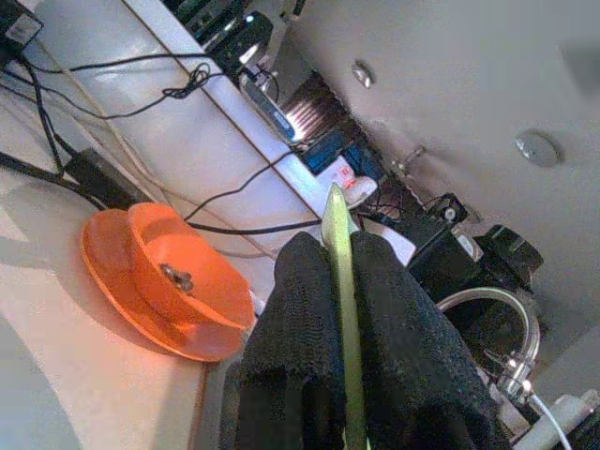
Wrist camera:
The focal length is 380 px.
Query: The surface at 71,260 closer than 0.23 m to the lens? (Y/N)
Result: N
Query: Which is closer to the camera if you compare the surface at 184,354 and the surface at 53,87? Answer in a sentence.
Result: I'd say the surface at 184,354.
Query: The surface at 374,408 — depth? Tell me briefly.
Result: Maybe 0.063 m.
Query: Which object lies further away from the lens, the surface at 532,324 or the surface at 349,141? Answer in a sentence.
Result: That's the surface at 349,141.
